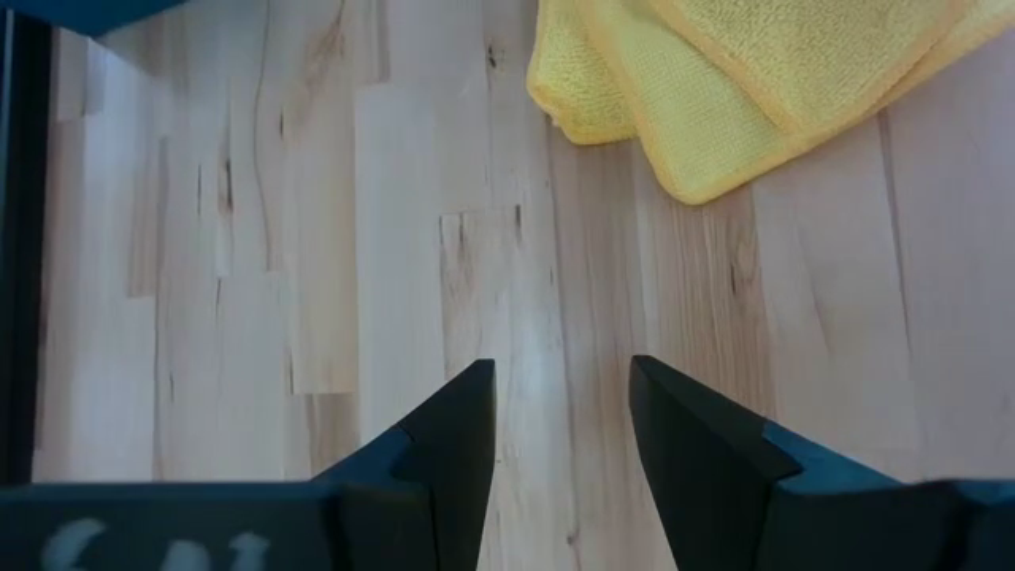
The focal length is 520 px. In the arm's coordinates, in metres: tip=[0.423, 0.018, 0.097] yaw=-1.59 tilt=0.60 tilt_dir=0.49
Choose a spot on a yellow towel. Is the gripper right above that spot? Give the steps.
Yellow towel: at (614, 65)
Where the gripper would land: (618, 378)
Error right in the image ≈ 0.007 m
Error up in the image ≈ 0.117 m
Image right, in the arm's axes = (cos(yaw), sin(yaw)) = (cos(-1.59), sin(-1.59)) = (-0.019, -1.000)
Image up, in the arm's axes = (-sin(yaw), cos(yaw)) = (1.000, -0.019)
Move = error right * image right + error up * image up = 0.007 * (-0.019, -1.000) + 0.117 * (1.000, -0.019) = (0.117, -0.009) m
New position = tip + move = (0.423, 0.018) + (0.117, -0.009) = (0.540, 0.009) m
Length of the move = sqrt(0.117^2 + (-0.009)^2) = 0.117 m
Lined up (within 0.02 m)? 0.117 >= 0.02, so no
